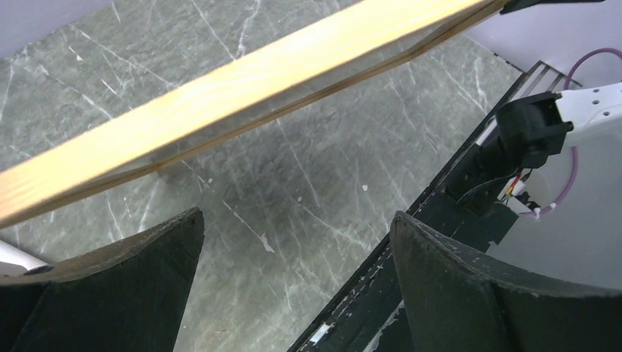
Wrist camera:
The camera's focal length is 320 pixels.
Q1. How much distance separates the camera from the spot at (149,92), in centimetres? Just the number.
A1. 55.5

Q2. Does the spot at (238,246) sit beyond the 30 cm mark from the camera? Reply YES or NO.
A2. YES

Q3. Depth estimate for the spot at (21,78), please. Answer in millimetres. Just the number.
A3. 549

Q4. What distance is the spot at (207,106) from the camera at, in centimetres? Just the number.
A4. 16.5

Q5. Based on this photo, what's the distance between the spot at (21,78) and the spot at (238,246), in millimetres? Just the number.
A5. 494

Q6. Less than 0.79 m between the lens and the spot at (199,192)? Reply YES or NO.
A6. YES

